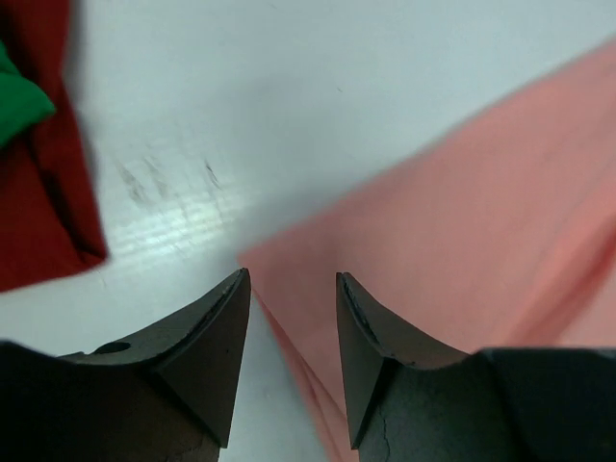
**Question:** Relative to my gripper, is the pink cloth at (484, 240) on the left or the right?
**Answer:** Right

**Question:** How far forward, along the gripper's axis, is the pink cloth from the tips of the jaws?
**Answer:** Approximately 1.9 inches

